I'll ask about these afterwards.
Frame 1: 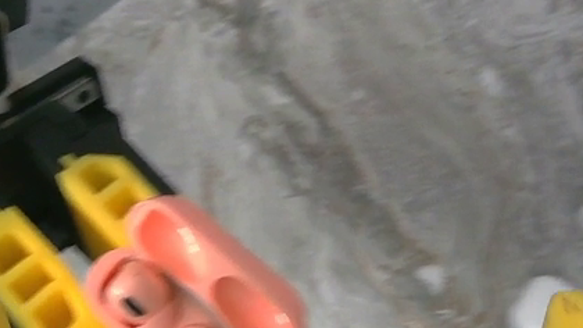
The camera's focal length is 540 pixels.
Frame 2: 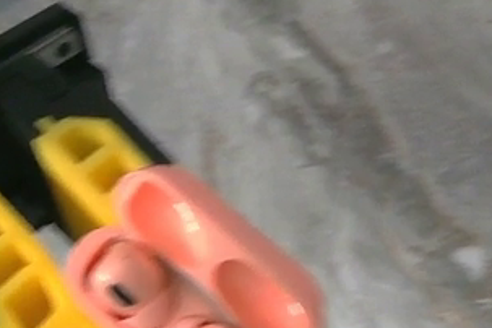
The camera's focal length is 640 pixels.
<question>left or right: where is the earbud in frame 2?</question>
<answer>Left</answer>
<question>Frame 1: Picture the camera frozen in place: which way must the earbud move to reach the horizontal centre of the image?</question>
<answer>Right</answer>
